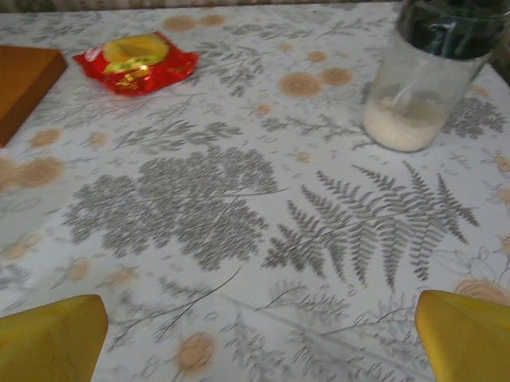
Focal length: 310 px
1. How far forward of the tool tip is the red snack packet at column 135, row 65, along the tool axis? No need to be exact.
0.24 meters.
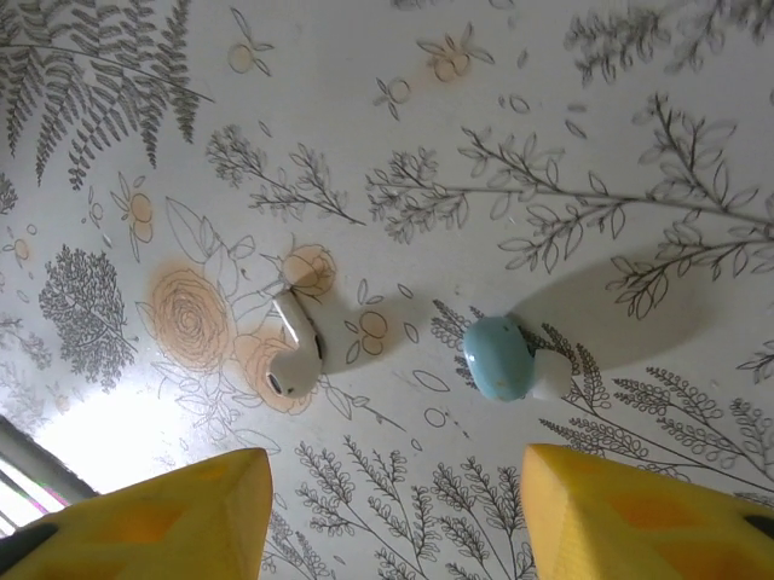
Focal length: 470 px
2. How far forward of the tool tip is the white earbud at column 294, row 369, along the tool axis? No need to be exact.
0.05 meters.
